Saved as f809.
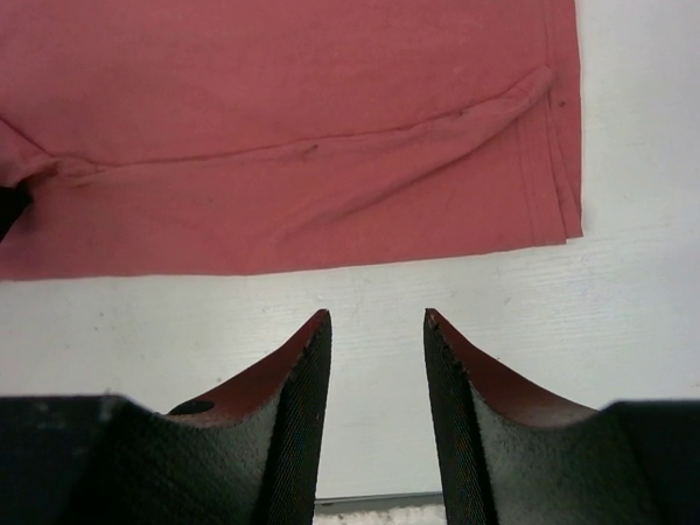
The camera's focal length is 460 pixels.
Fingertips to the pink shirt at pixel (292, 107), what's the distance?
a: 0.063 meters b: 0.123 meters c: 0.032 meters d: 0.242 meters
d: 0.242 meters
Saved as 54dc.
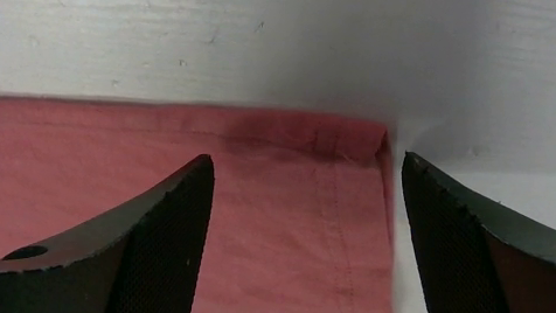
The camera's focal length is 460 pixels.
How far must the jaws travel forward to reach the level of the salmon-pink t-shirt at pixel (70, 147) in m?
0.011 meters
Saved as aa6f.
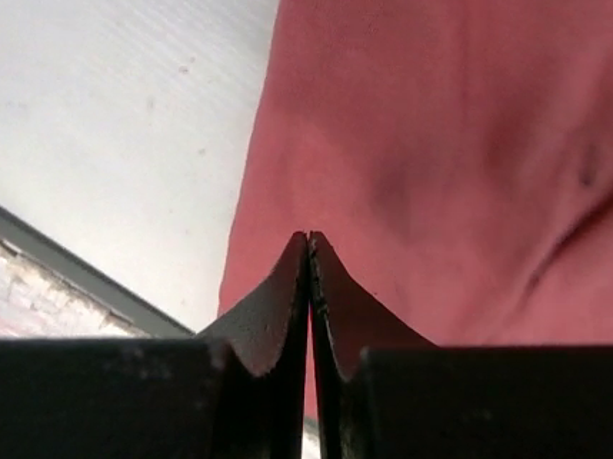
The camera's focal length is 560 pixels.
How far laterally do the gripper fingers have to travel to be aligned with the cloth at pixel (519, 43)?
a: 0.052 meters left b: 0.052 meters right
b: 0.052 meters right
